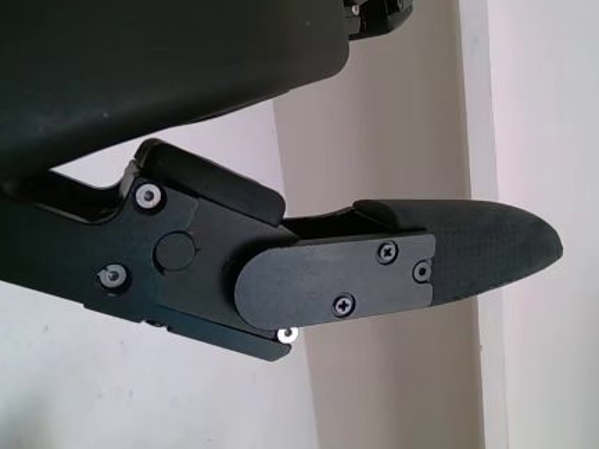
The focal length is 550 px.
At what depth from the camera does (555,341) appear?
0.565 metres

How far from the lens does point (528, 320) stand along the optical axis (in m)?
0.564

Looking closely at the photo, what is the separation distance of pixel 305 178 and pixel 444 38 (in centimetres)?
19.6

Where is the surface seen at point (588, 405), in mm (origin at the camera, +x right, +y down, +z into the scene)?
(302, 189, 579)

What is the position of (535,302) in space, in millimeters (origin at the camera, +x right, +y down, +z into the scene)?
(240, 79, 556)

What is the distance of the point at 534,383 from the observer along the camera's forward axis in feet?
1.918

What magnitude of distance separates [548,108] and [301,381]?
1.291 ft

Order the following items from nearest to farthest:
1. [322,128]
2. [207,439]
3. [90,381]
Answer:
[90,381] < [207,439] < [322,128]

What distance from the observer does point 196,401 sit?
38.2 centimetres

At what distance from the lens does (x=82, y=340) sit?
268 mm

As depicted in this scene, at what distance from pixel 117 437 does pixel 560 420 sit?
19.31 inches

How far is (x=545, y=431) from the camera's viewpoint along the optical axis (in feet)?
1.972

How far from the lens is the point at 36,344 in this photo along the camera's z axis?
237 mm

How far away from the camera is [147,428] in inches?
12.66

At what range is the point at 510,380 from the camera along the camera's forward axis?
1.934 feet

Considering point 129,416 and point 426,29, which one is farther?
point 426,29

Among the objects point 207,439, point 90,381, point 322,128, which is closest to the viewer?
point 90,381

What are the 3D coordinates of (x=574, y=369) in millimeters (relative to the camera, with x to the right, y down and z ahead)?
(284, 149, 570)

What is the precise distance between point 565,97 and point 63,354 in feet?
1.508

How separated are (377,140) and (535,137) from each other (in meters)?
0.149

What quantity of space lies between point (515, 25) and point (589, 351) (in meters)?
0.335

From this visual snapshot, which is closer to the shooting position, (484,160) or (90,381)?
(90,381)

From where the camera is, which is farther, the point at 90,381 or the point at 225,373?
the point at 225,373
